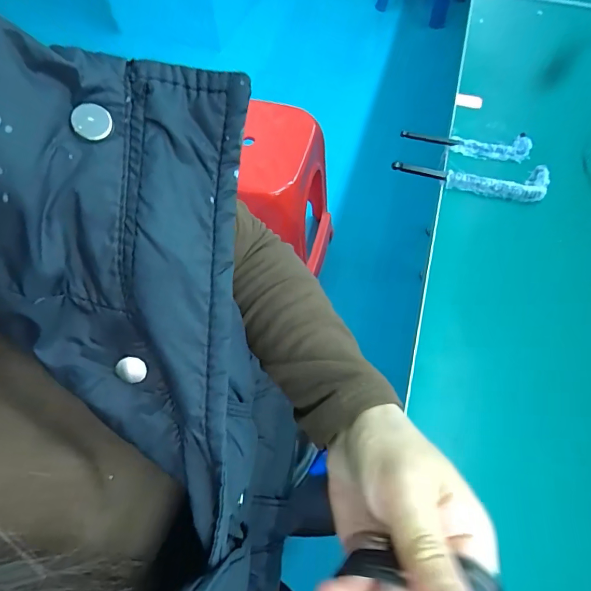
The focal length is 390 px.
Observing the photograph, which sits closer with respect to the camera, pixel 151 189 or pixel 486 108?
pixel 151 189

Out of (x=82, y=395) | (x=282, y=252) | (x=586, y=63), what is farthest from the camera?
(x=586, y=63)

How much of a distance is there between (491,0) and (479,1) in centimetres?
2.0

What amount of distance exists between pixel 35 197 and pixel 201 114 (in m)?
0.05

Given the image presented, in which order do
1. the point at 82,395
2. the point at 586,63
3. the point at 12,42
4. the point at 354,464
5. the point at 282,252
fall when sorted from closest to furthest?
the point at 12,42 → the point at 82,395 → the point at 354,464 → the point at 282,252 → the point at 586,63

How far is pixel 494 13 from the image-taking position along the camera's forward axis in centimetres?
68.6

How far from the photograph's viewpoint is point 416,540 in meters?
0.17

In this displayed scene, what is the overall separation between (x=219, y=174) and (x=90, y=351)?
0.244 ft

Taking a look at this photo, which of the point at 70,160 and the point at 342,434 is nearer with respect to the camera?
the point at 70,160

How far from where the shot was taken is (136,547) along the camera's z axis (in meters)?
0.18

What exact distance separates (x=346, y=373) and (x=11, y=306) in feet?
0.61

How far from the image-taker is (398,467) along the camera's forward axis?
0.19 metres

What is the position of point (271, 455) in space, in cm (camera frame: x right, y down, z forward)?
(-2.4, 15.7, 38.4)

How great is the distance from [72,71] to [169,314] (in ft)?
0.24

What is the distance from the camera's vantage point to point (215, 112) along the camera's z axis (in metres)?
0.12

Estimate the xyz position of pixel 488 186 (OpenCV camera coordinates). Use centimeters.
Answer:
(22.9, -13.0, 46.4)

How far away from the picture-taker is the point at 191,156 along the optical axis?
122mm

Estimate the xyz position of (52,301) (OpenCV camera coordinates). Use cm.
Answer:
(-7.6, 0.2, 12.2)

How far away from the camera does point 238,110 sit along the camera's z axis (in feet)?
0.40

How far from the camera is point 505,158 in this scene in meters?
0.50

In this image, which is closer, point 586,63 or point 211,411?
point 211,411

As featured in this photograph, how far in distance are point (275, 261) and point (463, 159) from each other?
334 mm

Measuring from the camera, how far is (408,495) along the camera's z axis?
0.587 ft
